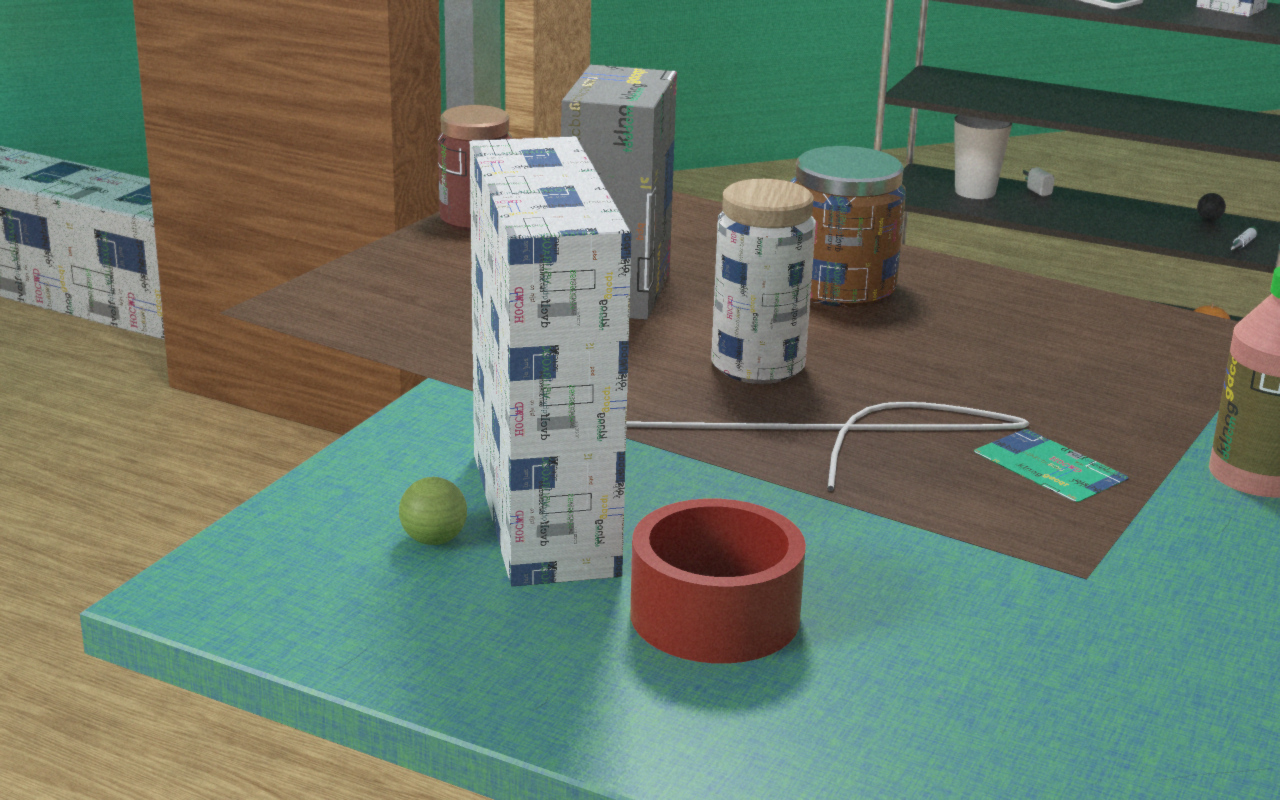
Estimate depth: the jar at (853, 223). Depth: 1.39 m.
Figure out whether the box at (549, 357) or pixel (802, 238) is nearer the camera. The box at (549, 357) is nearer the lens.
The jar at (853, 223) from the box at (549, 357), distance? My estimate is 0.46 m.
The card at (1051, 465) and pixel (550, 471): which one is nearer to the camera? It's pixel (550, 471).
